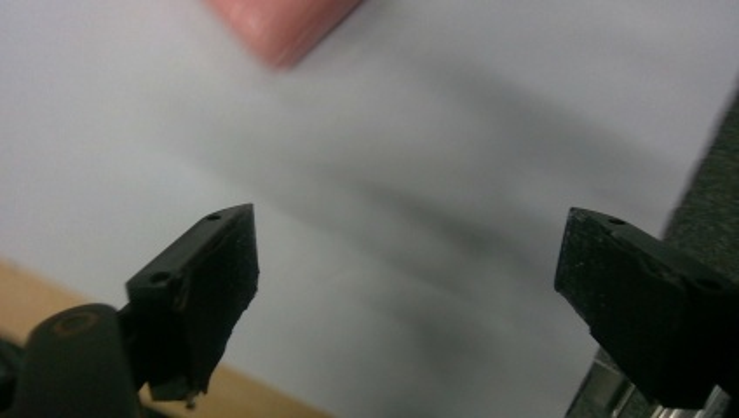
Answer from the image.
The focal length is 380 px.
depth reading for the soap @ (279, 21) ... 11.0 centimeters
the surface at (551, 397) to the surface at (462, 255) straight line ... 6.6 centimeters
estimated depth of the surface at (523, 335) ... 14.2 centimeters
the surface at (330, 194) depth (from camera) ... 14.1 centimeters
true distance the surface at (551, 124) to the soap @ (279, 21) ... 9.6 centimeters
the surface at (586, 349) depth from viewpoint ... 14.1 centimeters
